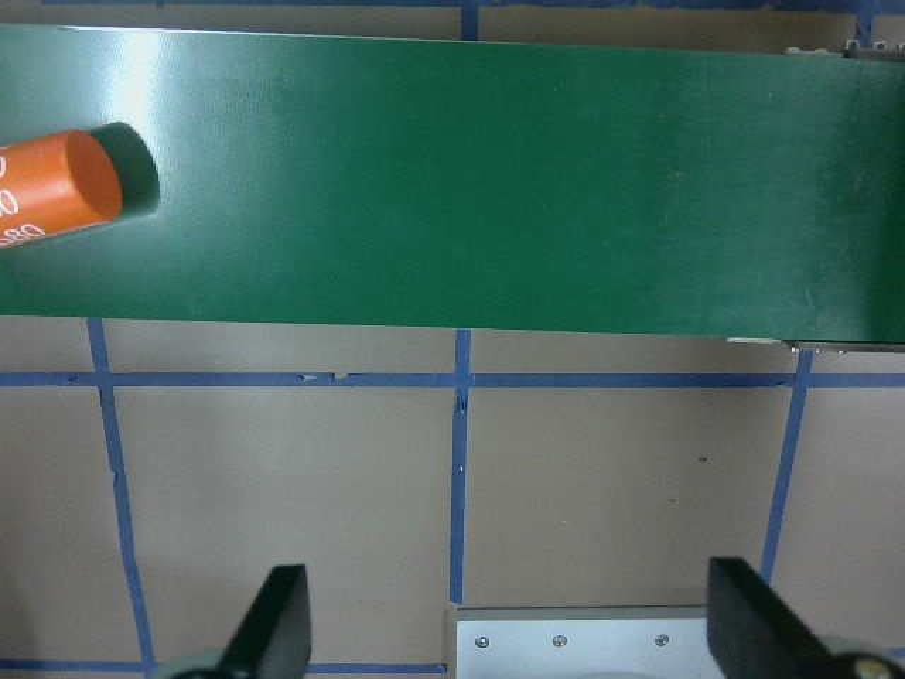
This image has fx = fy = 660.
Q1. What is the lateral distance, with direction, from the gripper tips to the plain orange cylinder at (61, 187)? Reply in plain English.
A1. Just about 20.0 cm to the left.

Q2. How far does the hand need to go straight ahead to be even with the plain orange cylinder at (61, 187)? Reply in plain English.
A2. About 16.5 cm, forward only.

